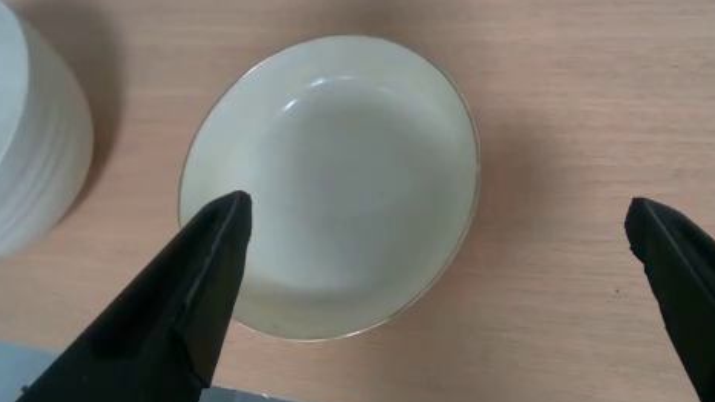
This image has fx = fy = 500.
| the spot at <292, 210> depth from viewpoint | 26.2 cm. |
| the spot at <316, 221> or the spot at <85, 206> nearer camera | The spot at <316, 221>. |
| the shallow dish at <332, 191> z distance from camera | 26.0 cm. |
